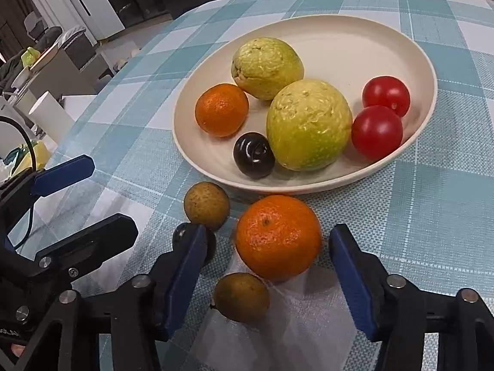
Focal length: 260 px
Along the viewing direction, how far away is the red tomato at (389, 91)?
13.8 cm

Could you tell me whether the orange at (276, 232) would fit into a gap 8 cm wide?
Yes

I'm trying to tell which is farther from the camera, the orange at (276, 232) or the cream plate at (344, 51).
The cream plate

